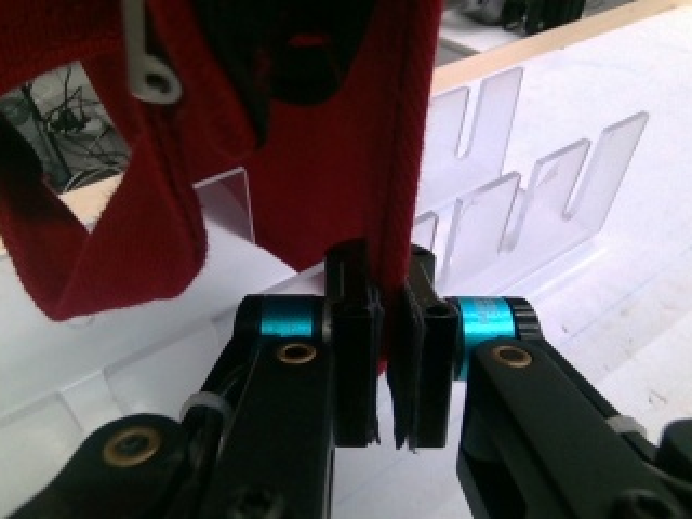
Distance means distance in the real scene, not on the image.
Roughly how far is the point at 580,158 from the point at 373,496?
14.7cm

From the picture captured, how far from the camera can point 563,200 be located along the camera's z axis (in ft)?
0.645

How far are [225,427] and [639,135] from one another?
0.209m

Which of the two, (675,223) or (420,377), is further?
(675,223)

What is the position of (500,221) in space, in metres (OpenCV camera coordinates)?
(0.058, -0.014, 0.179)

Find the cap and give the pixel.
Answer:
[305, 130]

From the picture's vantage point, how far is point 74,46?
0.231 ft

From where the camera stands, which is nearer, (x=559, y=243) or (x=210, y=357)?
(x=210, y=357)

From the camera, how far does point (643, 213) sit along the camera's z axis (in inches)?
9.98

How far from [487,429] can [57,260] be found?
102 millimetres

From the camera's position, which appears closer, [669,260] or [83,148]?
[669,260]

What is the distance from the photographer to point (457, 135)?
0.237 meters

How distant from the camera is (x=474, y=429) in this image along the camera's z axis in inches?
2.91

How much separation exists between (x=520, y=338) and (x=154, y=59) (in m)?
0.072

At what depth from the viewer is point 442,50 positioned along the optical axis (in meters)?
2.070

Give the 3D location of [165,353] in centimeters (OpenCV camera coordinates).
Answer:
(-4.7, 2.4, 12.0)

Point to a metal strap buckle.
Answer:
[152, 74]

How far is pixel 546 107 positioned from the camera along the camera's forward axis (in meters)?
0.343

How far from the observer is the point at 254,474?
49 millimetres
